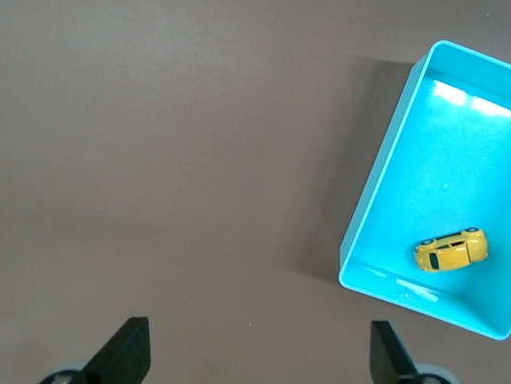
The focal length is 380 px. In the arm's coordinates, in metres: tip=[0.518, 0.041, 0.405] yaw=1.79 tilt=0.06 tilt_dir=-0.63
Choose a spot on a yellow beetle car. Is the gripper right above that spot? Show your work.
Yellow beetle car: pixel (452, 252)
Going straight down, the gripper lands at: (289, 189)
Error right in the image ≈ 0.232 m
Error up in the image ≈ -0.089 m
Image right, in the arm's axes = (cos(yaw), sin(yaw)) = (cos(1.79), sin(1.79)) = (-0.217, 0.976)
Image up, in the arm's axes = (-sin(yaw), cos(yaw)) = (-0.976, -0.217)
Move = error right × image right + error up × image up = 0.232 × (-0.217, 0.976) + (-0.089) × (-0.976, -0.217) = (0.037, 0.246) m
New position = tip + move = (0.518, 0.041) + (0.037, 0.246) = (0.555, 0.287) m
Distance to move = √(0.037² + 0.246²) = 0.249 m
Lined up (within 0.02 m)? 0.249 ≥ 0.02, so no
